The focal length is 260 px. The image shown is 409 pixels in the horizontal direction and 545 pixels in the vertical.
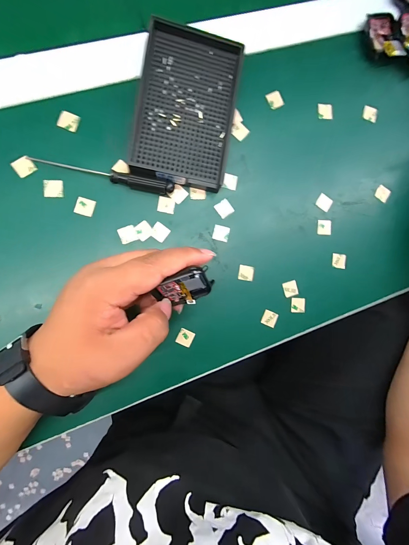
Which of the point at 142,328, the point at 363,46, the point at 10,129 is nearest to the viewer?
the point at 142,328

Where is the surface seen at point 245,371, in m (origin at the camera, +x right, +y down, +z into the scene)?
(0.060, 0.146, 0.379)

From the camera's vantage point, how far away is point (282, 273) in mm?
277

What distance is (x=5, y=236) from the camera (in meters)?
0.233

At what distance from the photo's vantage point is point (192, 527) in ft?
0.673

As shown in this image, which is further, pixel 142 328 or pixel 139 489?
pixel 139 489

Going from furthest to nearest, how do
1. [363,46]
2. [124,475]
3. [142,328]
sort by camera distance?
[363,46]
[124,475]
[142,328]

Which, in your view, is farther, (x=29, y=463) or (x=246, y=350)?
(x=29, y=463)

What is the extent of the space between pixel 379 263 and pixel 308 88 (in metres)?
0.208

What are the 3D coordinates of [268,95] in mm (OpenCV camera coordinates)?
(68, -186, 271)

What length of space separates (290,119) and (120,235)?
221mm

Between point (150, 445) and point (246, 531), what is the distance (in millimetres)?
113

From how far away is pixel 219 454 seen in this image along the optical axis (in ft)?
0.978

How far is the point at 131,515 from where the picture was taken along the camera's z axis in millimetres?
194

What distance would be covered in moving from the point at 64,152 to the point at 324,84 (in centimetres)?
28.1

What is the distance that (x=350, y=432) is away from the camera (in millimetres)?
322

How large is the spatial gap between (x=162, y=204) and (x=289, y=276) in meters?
0.154

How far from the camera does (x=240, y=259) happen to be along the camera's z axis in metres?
0.269

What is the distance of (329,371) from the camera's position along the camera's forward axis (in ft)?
1.119

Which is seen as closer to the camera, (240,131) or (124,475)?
(124,475)

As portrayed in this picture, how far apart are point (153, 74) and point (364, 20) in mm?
246

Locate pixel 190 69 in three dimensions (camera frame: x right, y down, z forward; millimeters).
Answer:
(-13, -194, 245)

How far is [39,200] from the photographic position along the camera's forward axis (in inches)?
9.32
